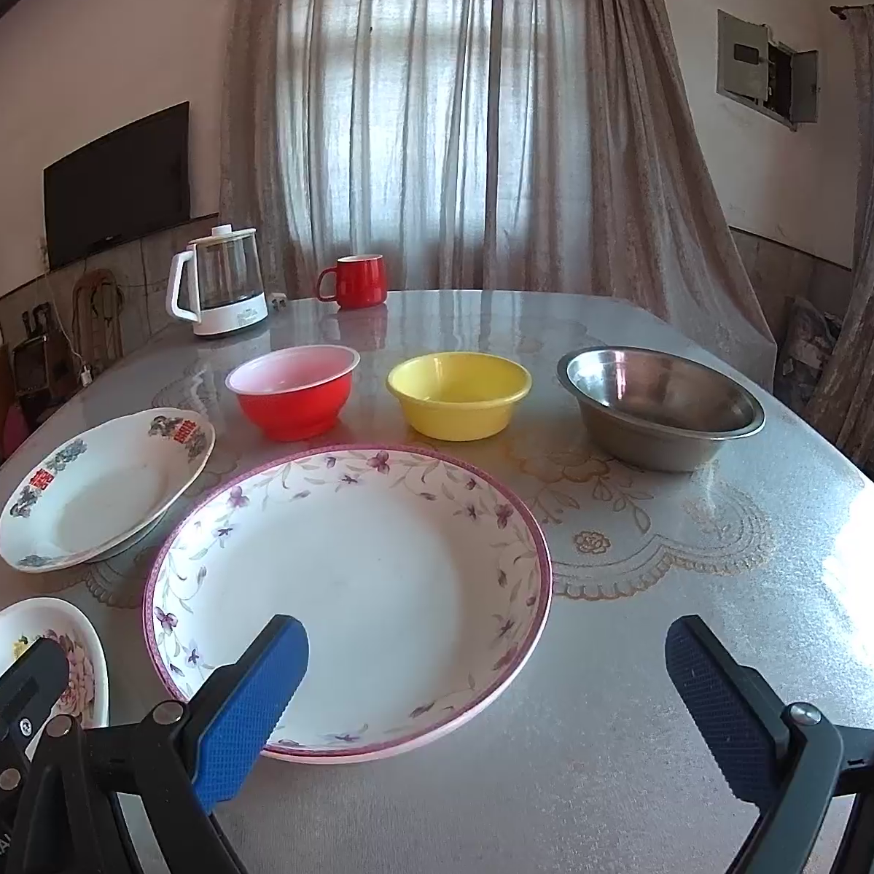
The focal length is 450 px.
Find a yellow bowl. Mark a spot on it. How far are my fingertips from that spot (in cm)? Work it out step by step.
Where the fingertips would meet: pixel (490, 610), depth ≈ 12.9 cm
Yellow bowl: pixel (453, 413), depth ≈ 31.6 cm
Forward = object depth − fingertip depth = 31.6 − 12.9 = 18.7 cm
Right of the fingertips ≈ -2.4 cm
Down from the fingertips ≈ -8.9 cm
Total distance = √(forward² + right² + down²) = √(18.7² + (-2.4)² + (-8.9)²) = 20.8 cm
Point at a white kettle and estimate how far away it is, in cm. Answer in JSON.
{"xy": [223, 288], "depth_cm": 56.1}
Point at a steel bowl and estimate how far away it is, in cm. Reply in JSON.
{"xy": [672, 396], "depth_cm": 36.7}
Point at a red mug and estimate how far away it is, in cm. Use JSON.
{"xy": [360, 278], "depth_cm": 66.3}
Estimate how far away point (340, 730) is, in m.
0.153
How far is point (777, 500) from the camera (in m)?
0.302
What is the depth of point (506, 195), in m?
1.545
